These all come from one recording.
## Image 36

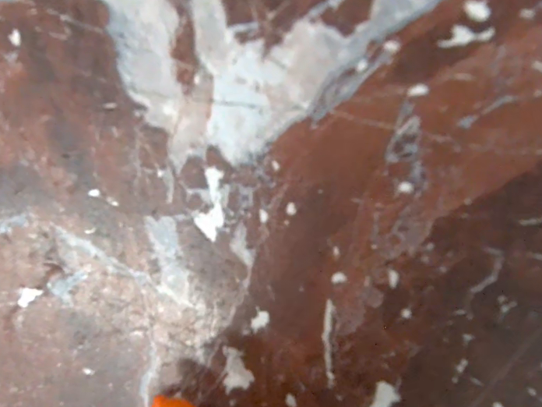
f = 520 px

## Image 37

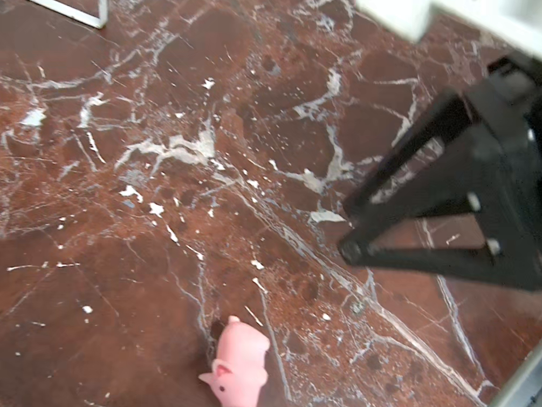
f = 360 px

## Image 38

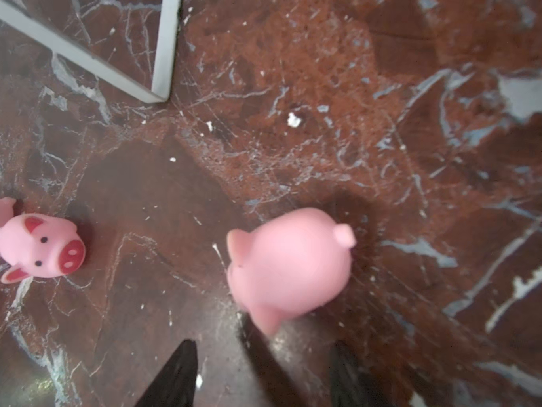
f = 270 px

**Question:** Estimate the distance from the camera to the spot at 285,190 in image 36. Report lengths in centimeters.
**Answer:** 9.6

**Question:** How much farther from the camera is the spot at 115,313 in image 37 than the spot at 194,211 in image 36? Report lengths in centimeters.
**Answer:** 10.7

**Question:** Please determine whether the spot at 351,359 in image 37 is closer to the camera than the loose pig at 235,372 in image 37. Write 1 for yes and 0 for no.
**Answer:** 0

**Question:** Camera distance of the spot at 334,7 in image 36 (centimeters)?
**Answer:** 8.9

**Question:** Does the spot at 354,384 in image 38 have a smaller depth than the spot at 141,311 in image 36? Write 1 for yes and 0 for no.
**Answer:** 1

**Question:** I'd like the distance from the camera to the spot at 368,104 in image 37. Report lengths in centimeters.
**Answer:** 40.0

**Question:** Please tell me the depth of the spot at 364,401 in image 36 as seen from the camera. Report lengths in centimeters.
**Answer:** 10.1

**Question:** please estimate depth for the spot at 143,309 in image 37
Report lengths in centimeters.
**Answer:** 21.2

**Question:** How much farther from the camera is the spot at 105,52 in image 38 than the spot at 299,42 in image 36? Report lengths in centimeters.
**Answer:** 7.3

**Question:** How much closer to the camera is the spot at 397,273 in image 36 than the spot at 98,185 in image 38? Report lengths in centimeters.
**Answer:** 5.8

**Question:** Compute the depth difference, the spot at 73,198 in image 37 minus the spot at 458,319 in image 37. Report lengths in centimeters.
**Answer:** -5.4

